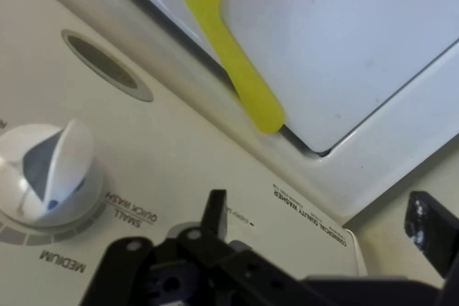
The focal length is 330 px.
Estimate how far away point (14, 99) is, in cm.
12.6
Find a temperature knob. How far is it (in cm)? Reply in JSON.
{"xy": [41, 174], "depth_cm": 10.8}
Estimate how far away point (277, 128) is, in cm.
25.2
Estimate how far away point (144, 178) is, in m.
0.16
